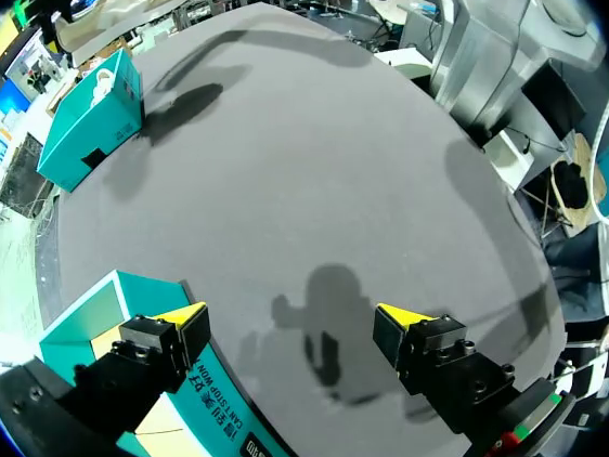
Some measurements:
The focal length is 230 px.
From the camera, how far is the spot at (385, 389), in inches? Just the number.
9.9

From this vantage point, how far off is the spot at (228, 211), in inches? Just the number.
13.3

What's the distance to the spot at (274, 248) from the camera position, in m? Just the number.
0.319

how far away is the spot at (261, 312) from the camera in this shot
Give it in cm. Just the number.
29.3

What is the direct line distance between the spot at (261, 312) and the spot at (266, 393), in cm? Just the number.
12.3

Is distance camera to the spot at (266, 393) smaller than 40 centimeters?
Yes

